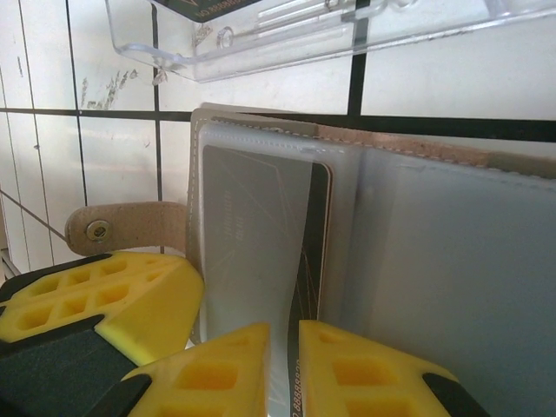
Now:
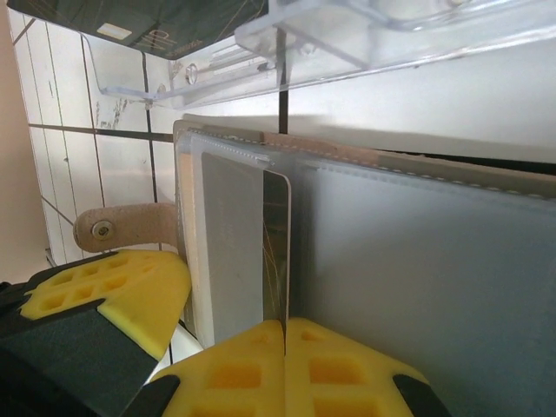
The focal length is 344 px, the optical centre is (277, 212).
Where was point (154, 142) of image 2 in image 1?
[162, 124]
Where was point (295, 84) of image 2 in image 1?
[378, 44]
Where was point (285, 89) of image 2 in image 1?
[362, 52]
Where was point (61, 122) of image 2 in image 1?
[32, 105]
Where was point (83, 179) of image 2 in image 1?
[59, 168]
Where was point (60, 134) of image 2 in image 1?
[30, 118]
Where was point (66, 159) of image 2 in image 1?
[36, 146]
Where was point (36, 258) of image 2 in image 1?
out of view
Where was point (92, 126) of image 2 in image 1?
[75, 107]
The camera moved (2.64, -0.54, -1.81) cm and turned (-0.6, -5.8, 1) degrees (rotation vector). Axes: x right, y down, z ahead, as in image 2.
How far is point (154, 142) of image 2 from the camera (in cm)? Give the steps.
Same point in image 1: (162, 124)
Lens distortion: small
Corrected for the turn = (162, 124) rotated by (0.6, 5.8, -1) degrees = (198, 124)
Parallax in x = 198 − 154 = 44 px
Pixels from centre = 198 − 277 = -79 px
Depth = (focal length × move right − pixels from centre × move ahead) / parallax = (344 × 2.64 − (-79) × (-1.81)) / 44 = (908.16 − 142.99) / 44 = 765.17 / 44 = 17.4 cm
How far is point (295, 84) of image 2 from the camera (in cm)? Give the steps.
Same point in image 1: (378, 44)
Lens distortion: small
Corrected for the turn = (378, 44) rotated by (0.6, 5.8, -1) degrees = (415, 31)
Parallax in x = 415 − 295 = 120 px
Pixels from centre = 415 − 277 = 138 px
Depth = (focal length × move right − pixels from centre × move ahead) / parallax = (344 × 2.64 − 138 × (-1.81)) / 120 = (908.16 − (-249.78)) / 120 = 1157.94 / 120 = 9.6 cm
